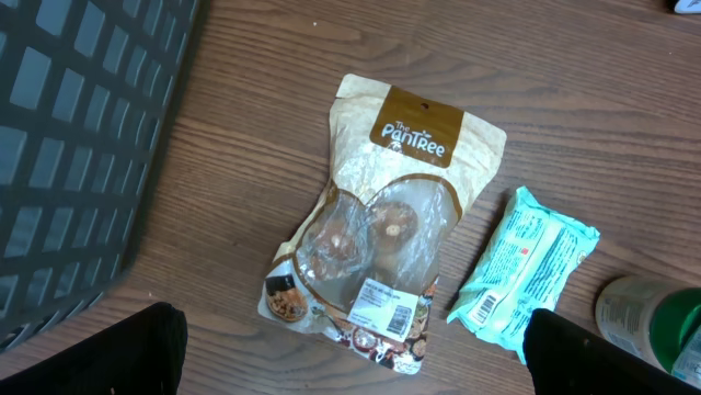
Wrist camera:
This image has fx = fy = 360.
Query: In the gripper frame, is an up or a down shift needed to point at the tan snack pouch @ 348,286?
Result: It's down in the gripper's frame.
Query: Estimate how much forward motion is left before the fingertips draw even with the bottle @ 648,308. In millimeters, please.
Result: Roughly 125 mm ahead of the tips.
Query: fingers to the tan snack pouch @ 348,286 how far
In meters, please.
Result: The gap is 0.192 m.
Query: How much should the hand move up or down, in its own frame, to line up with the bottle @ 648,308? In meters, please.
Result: It's 0.113 m down.
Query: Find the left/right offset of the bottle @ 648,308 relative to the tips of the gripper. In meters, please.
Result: From here, 0.217 m right.
